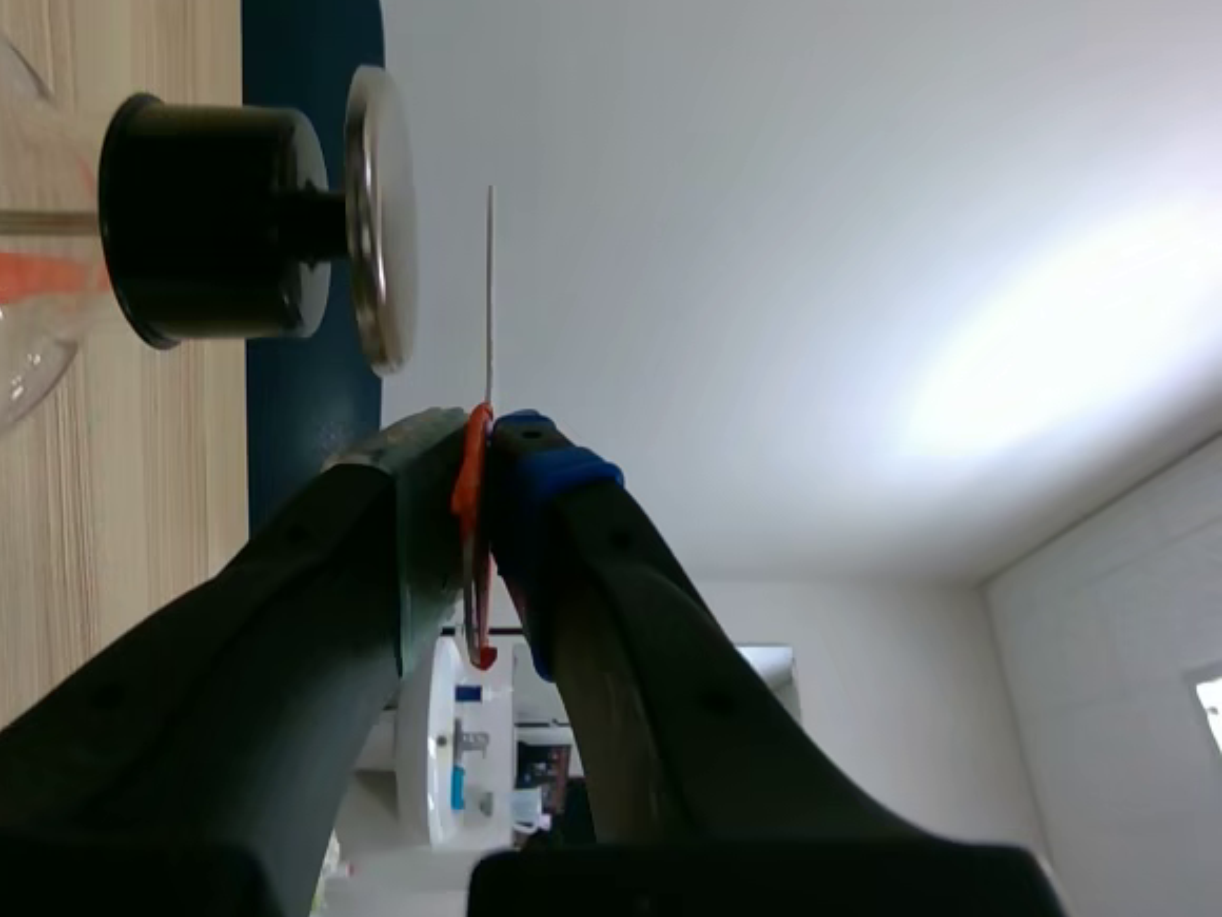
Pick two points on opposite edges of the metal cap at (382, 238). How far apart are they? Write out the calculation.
Actual size ~ 4.7 cm
Edge pixels: (373, 65), (390, 375)
Size in pixels = sqrt((390 - 373)**2 + (375 - 65)**2) = 310 px
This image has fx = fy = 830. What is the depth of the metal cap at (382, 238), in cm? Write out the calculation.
Depth = focal length * actual size / size in pixels = 830 * 4.7 / 310 = 12.6 cm
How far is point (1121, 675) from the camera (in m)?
2.05
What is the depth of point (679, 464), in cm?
192.6
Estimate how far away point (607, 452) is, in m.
1.87
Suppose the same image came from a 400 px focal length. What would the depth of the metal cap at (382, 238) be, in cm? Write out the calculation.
Depth = focal length * actual size / size in pixels = 400 * 4.7 / 310 = 6.1 cm
